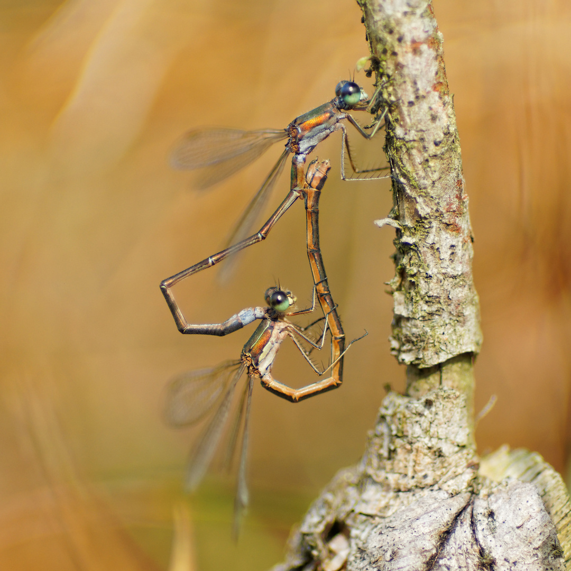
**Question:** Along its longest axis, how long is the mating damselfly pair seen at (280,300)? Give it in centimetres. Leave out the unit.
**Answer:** 5.8

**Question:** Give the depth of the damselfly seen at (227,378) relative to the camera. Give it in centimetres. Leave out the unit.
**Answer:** 6.7

